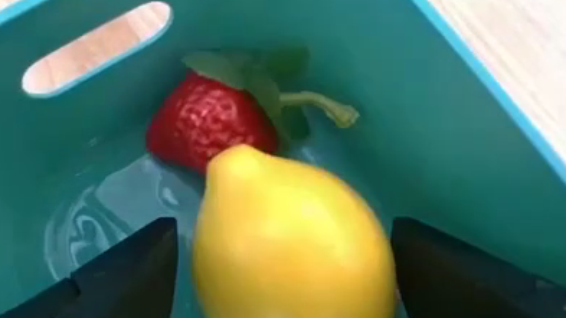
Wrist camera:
Were this image turned on its side clockwise, would the strawberry near column 202, row 121 be shown below or above the lemon near column 290, row 264? above
If the strawberry near column 202, row 121 drifted to the left in the image and the lemon near column 290, row 264 didn't move, would the two get closer horizontally? no
